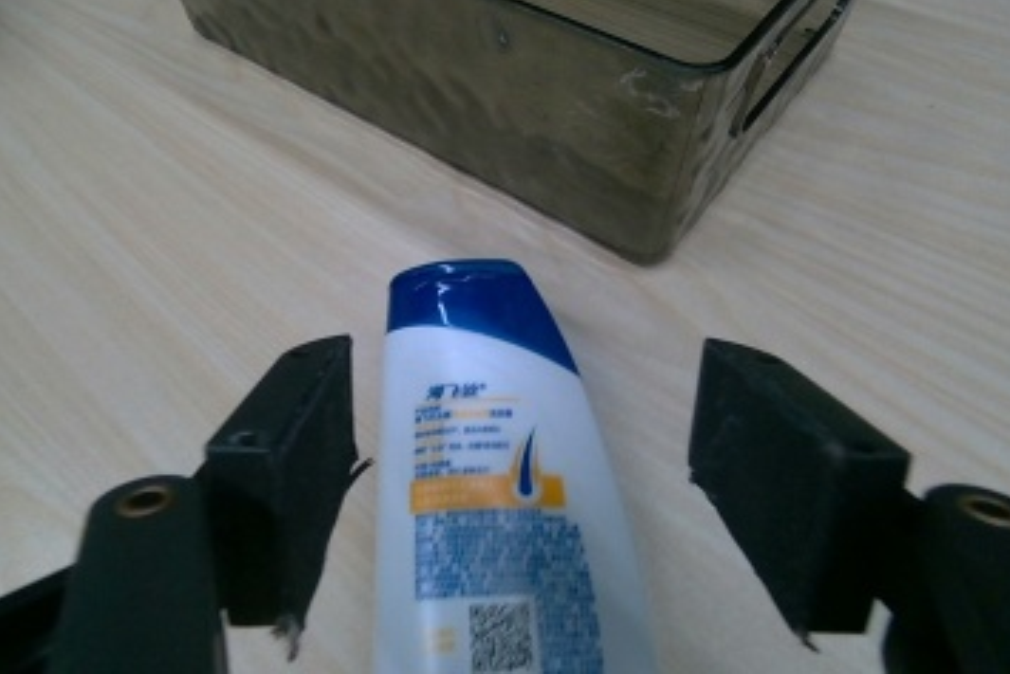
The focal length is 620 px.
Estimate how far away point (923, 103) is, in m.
0.24
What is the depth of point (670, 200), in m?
0.18
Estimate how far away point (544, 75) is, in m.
0.17
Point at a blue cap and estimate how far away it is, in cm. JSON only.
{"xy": [473, 297], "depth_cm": 16.6}
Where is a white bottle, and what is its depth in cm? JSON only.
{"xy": [507, 573], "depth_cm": 12.8}
